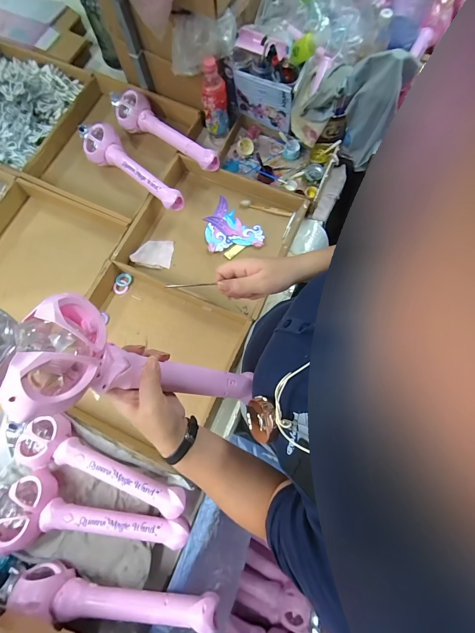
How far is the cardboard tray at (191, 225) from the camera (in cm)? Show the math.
Edge pixels: (150, 198), (284, 254)
Real size ≈ 37.3 cm
Apparent size = √((284 - 150)² + (254 - 198)²) = 145 px
Focal length ≈ 290 px
Depth = focal length · real size / apparent size = 290 · 37.3 / 145 = 74.6 cm
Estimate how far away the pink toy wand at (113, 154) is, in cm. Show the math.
Edge pixels: (81, 125), (169, 209)
Real size ≈ 32.0 cm
Apparent size = √((169 - 81)² + (209 - 125)²) = 122 px
Depth = focal length · real size / apparent size = 290 · 32.0 / 122 = 76.1 cm
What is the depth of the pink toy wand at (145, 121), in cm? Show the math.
Edge pixels: (112, 94), (207, 170)
Real size ≈ 32.8 cm
Apparent size = √((207 - 112)² + (170 - 94)²) = 122 px
Depth = focal length · real size / apparent size = 290 · 32.8 / 122 = 78.0 cm
